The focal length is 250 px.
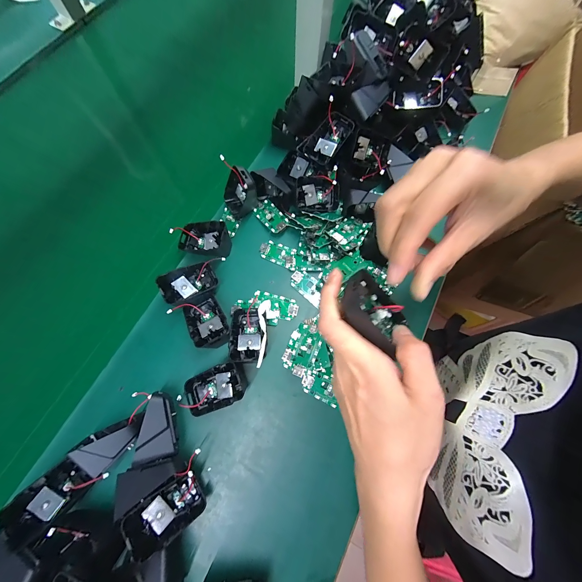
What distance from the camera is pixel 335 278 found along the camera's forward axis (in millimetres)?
179

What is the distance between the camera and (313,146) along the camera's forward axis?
0.363 meters

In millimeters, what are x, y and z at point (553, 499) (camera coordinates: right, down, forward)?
(162, 129, 155)

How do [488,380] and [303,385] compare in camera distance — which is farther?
[303,385]

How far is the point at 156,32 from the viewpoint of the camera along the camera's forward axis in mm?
535

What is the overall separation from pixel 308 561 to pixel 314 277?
31.1 centimetres

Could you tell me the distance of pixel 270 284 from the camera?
35.1 cm

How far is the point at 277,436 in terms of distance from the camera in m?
0.300

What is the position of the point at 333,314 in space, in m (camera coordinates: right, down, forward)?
(0.029, 0.016, 0.170)

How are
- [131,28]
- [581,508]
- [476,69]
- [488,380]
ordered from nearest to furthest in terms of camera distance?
[581,508] → [488,380] → [476,69] → [131,28]

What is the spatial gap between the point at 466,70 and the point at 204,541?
81.3 cm

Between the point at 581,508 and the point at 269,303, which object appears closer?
the point at 581,508

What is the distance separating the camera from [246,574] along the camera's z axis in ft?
0.853

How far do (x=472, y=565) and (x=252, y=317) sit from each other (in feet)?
0.943

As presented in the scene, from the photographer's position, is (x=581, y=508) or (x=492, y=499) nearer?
(x=581, y=508)

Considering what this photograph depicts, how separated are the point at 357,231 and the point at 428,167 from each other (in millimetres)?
202

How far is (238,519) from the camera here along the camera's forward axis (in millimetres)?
276

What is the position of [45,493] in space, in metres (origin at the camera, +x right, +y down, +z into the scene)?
(-0.259, 0.213, 0.265)

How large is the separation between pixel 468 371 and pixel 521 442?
0.065 m

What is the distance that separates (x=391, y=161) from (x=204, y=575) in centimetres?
56.0

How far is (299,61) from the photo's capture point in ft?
1.266

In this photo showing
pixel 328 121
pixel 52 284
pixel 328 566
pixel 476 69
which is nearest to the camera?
pixel 328 566

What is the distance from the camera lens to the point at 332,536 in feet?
0.851
